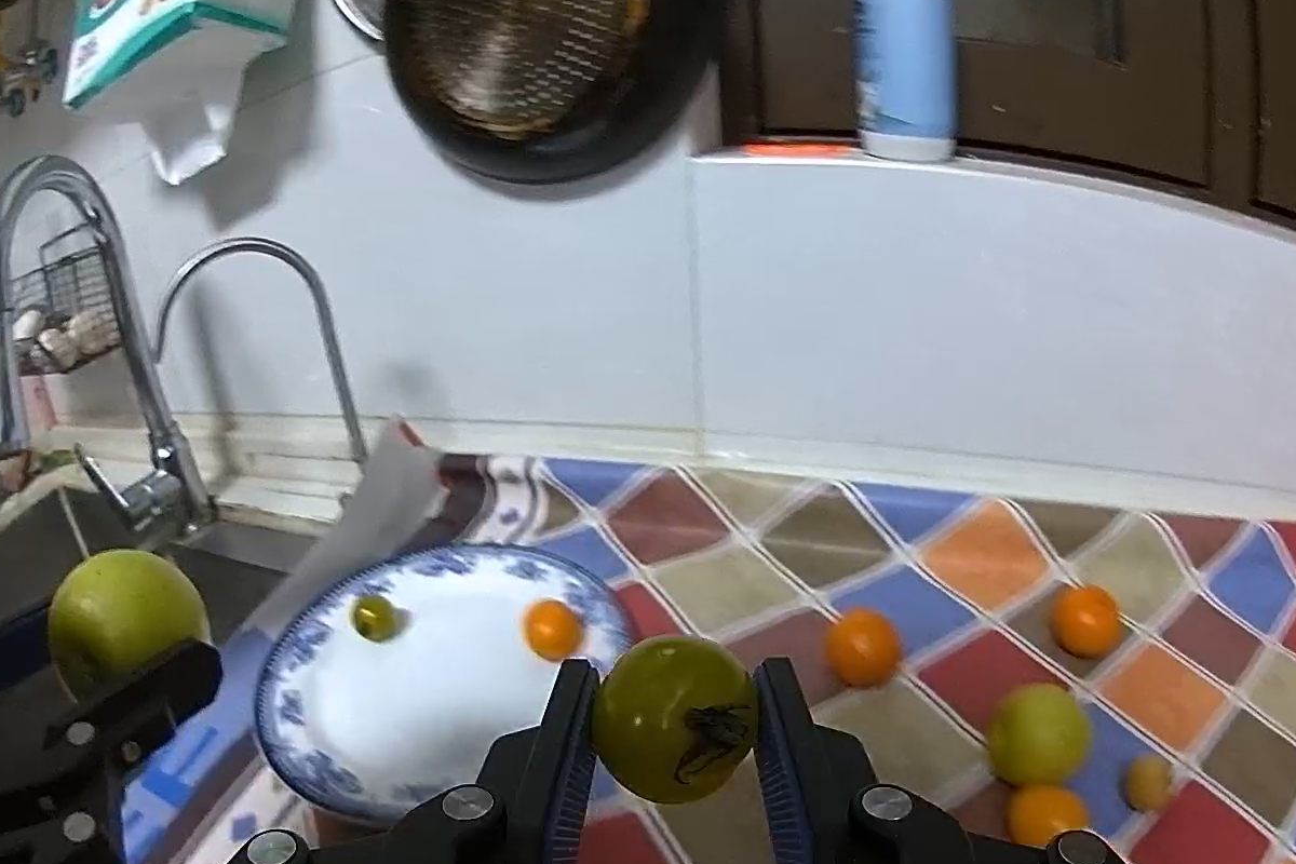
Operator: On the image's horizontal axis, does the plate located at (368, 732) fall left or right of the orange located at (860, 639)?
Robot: Left
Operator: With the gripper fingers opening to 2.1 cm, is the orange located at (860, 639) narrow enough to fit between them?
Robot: No
